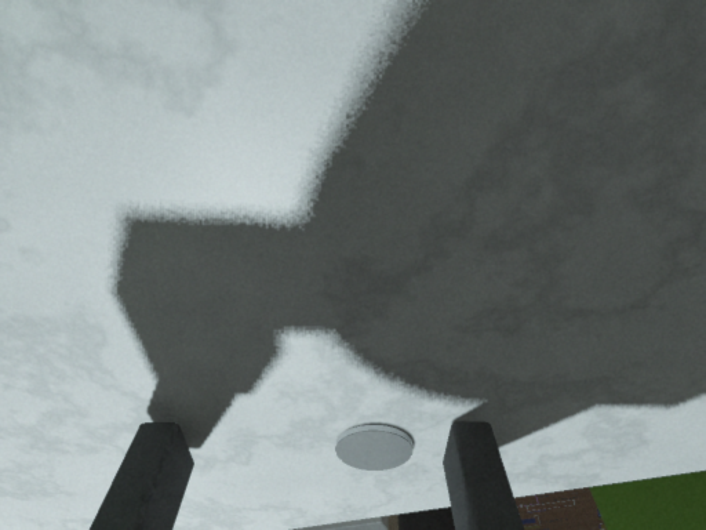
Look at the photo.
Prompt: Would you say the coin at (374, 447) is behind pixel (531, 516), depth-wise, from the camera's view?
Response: No.

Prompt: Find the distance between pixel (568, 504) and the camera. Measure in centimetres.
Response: Approximately 171.3 cm.

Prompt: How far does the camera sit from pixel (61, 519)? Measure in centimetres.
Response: Approximately 16.1 cm.

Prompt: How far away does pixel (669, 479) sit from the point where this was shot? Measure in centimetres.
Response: Approximately 93.1 cm.

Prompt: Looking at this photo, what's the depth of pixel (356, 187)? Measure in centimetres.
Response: Approximately 7.0 cm.

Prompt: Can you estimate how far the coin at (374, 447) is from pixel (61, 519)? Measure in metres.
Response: Approximately 0.138 m.

